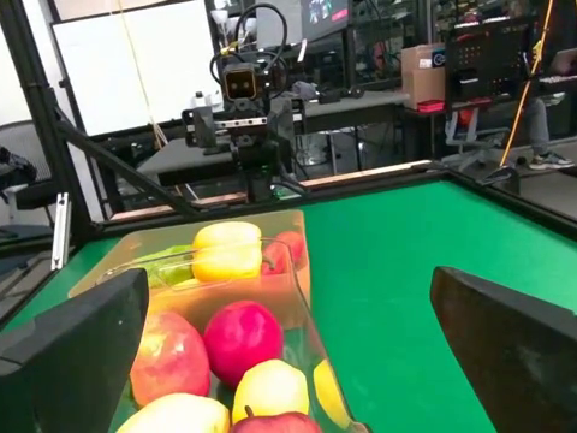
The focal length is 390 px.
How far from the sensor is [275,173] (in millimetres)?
788

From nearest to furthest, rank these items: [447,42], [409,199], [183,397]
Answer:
[183,397], [409,199], [447,42]

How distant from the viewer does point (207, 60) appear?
124.95 inches

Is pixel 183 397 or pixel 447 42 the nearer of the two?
pixel 183 397

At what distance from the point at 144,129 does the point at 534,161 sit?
3425mm

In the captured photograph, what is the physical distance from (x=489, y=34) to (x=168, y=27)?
2291 mm

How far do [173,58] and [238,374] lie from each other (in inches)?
129.00

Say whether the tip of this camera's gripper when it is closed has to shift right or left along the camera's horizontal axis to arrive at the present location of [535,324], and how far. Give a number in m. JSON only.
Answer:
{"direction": "right", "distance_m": 0.044}

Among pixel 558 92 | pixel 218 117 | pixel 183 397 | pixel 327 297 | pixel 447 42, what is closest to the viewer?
pixel 183 397

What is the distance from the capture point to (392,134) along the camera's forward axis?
3.385 metres

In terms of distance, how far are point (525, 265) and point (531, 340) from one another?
438 millimetres

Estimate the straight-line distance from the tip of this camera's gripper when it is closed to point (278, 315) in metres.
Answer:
0.279

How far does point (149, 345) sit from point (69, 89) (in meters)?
3.366

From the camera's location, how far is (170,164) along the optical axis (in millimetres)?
1103

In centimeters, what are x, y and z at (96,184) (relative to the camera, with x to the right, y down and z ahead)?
(-171.7, -28.5, 337.6)

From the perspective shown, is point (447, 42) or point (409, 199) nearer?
point (409, 199)

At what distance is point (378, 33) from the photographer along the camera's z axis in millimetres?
3544

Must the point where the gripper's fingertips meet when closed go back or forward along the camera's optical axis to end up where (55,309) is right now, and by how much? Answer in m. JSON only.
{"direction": "back", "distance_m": 0.035}

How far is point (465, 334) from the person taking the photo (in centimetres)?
9.5

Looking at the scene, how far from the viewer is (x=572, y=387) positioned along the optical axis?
0.226 ft

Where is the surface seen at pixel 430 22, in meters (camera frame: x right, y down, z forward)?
(1.189, -1.630, 3.358)

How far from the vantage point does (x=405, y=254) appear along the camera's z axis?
520mm

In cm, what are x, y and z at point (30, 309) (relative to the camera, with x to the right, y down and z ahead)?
(-35.7, 12.9, 51.3)

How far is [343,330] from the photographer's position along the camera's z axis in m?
0.389

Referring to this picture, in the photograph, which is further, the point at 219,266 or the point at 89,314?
the point at 219,266

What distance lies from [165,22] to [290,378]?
11.136ft

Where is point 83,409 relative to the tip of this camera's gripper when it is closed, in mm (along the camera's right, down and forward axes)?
(-42, 18, -37)
